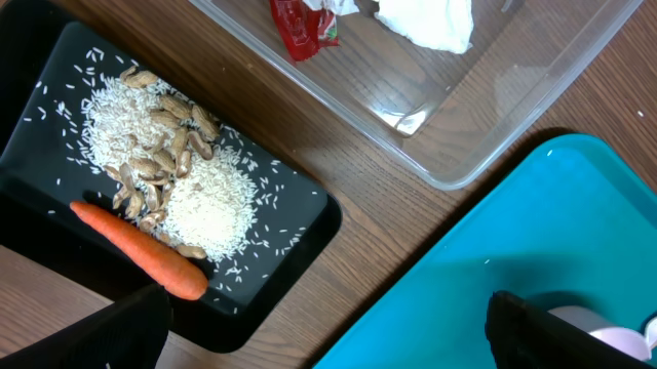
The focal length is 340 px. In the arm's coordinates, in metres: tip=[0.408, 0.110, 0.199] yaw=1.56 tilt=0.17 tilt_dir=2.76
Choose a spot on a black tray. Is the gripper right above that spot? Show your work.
Black tray: at (46, 41)
Spot straight below the gripper: (314, 154)
Offset right in the picture ≈ -0.200 m
Offset up in the picture ≈ 0.088 m
Picture right, in the arm's axes = (cos(yaw), sin(yaw)) = (cos(1.56), sin(1.56)) = (0.011, 1.000)
Picture up, in the arm's axes = (-sin(yaw), cos(yaw)) = (-1.000, 0.011)
Move = offset right * picture right + offset up * picture up = -0.200 * (0.011, 1.000) + 0.088 * (-1.000, 0.011) = (-0.090, -0.199) m
New position = tip + move = (0.408, 0.110) + (-0.090, -0.199) = (0.318, -0.089) m
Distance to move = sqrt((-0.090)^2 + (-0.199)^2) = 0.218 m
Lined up (within 0.02 m)? 0.218 >= 0.02, so no
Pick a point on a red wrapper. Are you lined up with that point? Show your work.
Red wrapper: at (306, 26)
Spot straight below the gripper: (314, 154)
Offset right in the picture ≈ -0.006 m
Offset up in the picture ≈ 0.097 m
Picture right, in the arm's axes = (cos(yaw), sin(yaw)) = (cos(1.56), sin(1.56)) = (0.011, 1.000)
Picture up, in the arm's axes = (-sin(yaw), cos(yaw)) = (-1.000, 0.011)
Move = offset right * picture right + offset up * picture up = -0.006 * (0.011, 1.000) + 0.097 * (-1.000, 0.011) = (-0.097, -0.005) m
New position = tip + move = (0.408, 0.110) + (-0.097, -0.005) = (0.311, 0.105) m
Distance to move = sqrt((-0.097)^2 + (-0.005)^2) = 0.097 m
Lined up (within 0.02 m)? 0.097 >= 0.02, so no
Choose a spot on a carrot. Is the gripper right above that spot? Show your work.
Carrot: at (167, 267)
Spot straight below the gripper: (314, 154)
Offset right in the picture ≈ -0.130 m
Offset up in the picture ≈ -0.096 m
Picture right, in the arm's axes = (cos(yaw), sin(yaw)) = (cos(1.56), sin(1.56)) = (0.011, 1.000)
Picture up, in the arm's axes = (-sin(yaw), cos(yaw)) = (-1.000, 0.011)
Move = offset right * picture right + offset up * picture up = -0.130 * (0.011, 1.000) + (-0.096) * (-1.000, 0.011) = (0.095, -0.131) m
New position = tip + move = (0.408, 0.110) + (0.095, -0.131) = (0.503, -0.021) m
Distance to move = sqrt(0.095^2 + (-0.131)^2) = 0.162 m
Lined up (within 0.02 m)? 0.162 >= 0.02, so no
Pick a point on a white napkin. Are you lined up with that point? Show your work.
White napkin: at (434, 22)
Spot straight below the gripper: (314, 154)
Offset right in the picture ≈ 0.090 m
Offset up in the picture ≈ 0.105 m
Picture right, in the arm's axes = (cos(yaw), sin(yaw)) = (cos(1.56), sin(1.56)) = (0.011, 1.000)
Picture up, in the arm's axes = (-sin(yaw), cos(yaw)) = (-1.000, 0.011)
Move = offset right * picture right + offset up * picture up = 0.090 * (0.011, 1.000) + 0.105 * (-1.000, 0.011) = (-0.104, 0.091) m
New position = tip + move = (0.408, 0.110) + (-0.104, 0.091) = (0.304, 0.201) m
Distance to move = sqrt((-0.104)^2 + 0.091^2) = 0.138 m
Lined up (within 0.02 m)? 0.138 >= 0.02, so no
